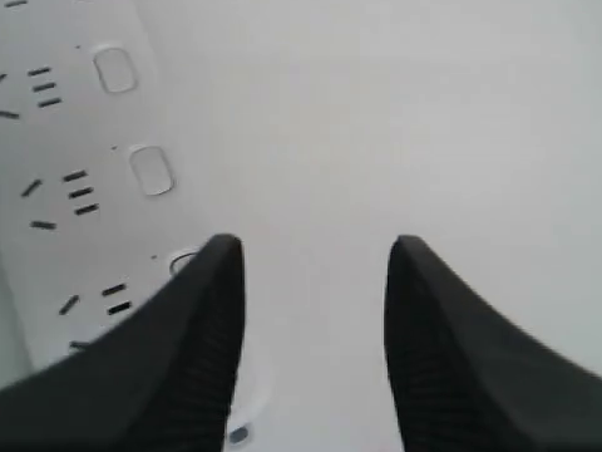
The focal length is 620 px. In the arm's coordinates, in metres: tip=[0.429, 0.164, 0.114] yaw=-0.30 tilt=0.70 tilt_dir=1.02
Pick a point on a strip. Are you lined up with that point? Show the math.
Strip: at (21, 91)
Where the gripper would land if it went straight down: (237, 324)
Gap right in the picture: about -0.085 m
Gap up in the picture: about 0.079 m
Picture right, in the arm's axes = (cos(yaw), sin(yaw)) = (cos(-0.30), sin(-0.30)) = (0.955, -0.296)
Picture up, in the arm's axes = (-sin(yaw), cos(yaw)) = (0.296, 0.955)
Move = gap right * picture right + gap up * picture up = -0.085 * (0.955, -0.296) + 0.079 * (0.296, 0.955) = (-0.058, 0.101) m
Target = tip + move = (0.429, 0.164) + (-0.058, 0.101) = (0.371, 0.265) m
Distance to move = sqrt((-0.058)^2 + 0.101^2) = 0.116 m
Lined up (within 0.02 m)? 0.116 >= 0.02, so no
